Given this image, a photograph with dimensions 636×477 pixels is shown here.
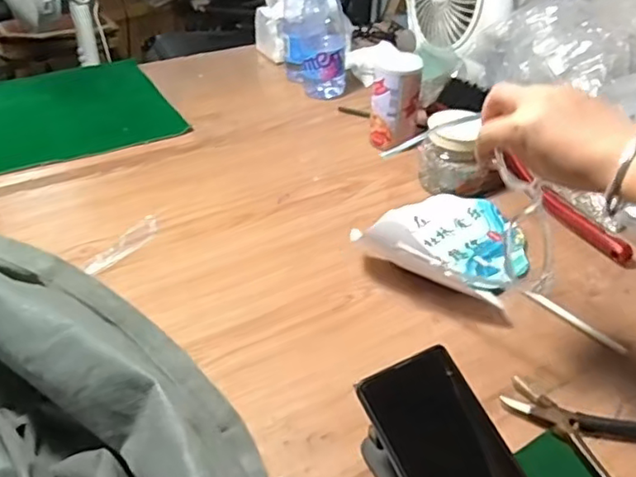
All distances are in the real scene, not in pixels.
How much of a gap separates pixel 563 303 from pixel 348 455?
0.259 m

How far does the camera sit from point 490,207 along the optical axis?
26.50 inches

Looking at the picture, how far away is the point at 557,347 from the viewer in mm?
527

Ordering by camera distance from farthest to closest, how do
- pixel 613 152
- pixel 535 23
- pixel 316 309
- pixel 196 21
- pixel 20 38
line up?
pixel 196 21 → pixel 20 38 → pixel 535 23 → pixel 316 309 → pixel 613 152

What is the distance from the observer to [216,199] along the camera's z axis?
2.338ft

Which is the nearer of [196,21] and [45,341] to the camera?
[45,341]

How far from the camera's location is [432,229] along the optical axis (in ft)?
2.184

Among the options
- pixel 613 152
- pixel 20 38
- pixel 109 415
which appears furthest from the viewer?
pixel 20 38

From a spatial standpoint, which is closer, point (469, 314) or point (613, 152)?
point (613, 152)

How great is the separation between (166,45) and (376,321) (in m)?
1.803

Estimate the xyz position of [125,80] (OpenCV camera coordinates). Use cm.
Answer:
(-31.1, -25.7, 96.6)

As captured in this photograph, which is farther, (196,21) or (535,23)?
(196,21)

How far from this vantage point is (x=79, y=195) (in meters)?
0.724

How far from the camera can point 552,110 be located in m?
0.370

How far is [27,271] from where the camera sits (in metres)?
0.571

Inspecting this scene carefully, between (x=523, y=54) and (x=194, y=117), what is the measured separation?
47.6 cm

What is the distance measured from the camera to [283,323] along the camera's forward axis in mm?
565

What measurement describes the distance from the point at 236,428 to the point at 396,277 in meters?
0.231

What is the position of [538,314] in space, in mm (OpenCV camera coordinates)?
(208, 70, 560)

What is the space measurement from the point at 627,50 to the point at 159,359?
2.231 feet

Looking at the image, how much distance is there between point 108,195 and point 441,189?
39.9cm

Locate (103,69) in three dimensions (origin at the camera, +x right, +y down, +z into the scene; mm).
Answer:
(-357, -284, 999)

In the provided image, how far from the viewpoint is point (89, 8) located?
51.59 inches
